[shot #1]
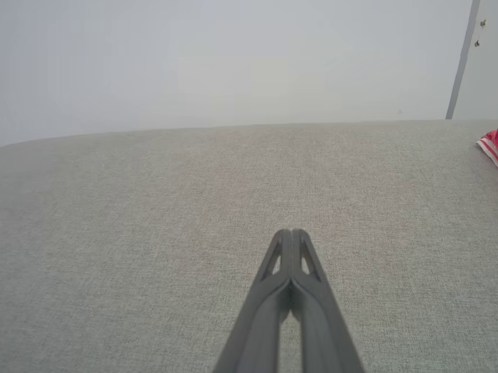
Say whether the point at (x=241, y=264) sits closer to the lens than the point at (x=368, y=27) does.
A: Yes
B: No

A

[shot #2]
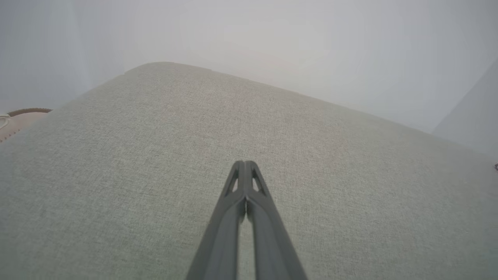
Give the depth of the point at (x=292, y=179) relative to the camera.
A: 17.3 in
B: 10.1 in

B

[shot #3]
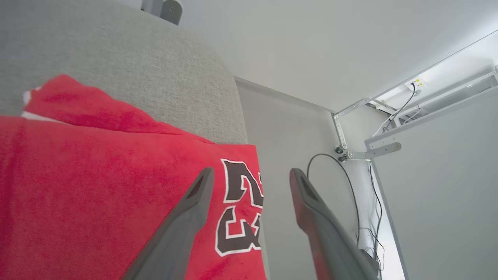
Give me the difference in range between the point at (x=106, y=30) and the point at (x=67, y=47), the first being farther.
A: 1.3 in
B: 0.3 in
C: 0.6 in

A

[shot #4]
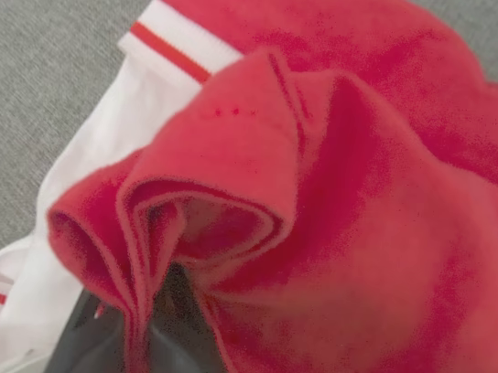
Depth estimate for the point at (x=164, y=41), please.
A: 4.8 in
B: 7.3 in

A

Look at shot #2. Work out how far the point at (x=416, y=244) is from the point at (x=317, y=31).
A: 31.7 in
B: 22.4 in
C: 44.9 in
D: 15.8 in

B

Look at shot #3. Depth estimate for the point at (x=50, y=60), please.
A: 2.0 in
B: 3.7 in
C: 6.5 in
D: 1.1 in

C

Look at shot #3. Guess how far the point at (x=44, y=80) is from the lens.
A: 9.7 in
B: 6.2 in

B

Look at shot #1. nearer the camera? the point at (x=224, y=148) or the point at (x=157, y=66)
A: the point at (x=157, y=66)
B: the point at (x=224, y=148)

B

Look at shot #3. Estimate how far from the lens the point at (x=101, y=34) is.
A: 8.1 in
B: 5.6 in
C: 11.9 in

A

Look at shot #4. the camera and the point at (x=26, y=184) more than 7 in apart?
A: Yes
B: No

B

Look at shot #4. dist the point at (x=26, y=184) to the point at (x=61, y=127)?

0.8 in.

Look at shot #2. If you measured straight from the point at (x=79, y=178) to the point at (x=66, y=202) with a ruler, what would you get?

1.0 in.

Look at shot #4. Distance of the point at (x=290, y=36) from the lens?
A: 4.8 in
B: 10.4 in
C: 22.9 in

A

